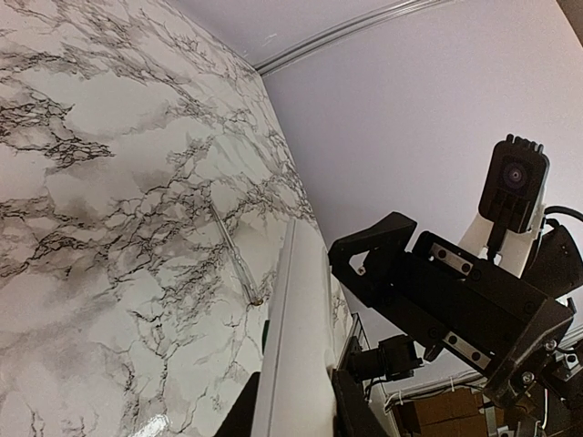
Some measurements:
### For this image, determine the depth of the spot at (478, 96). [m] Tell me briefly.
About 0.645 meters.

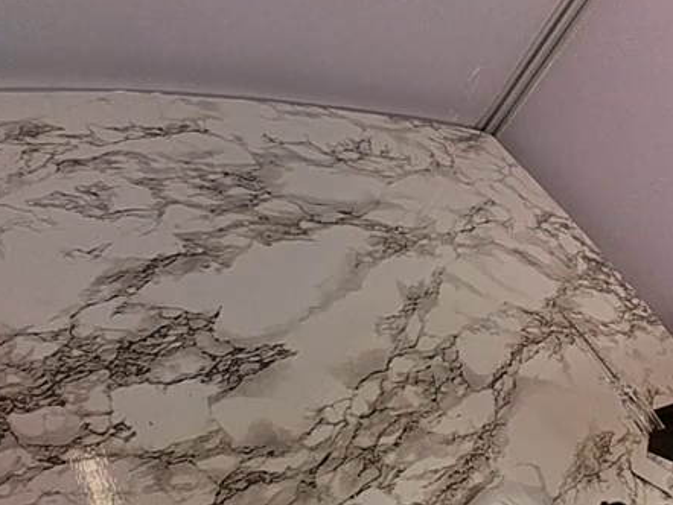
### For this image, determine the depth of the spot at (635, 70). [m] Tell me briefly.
About 0.662 meters.

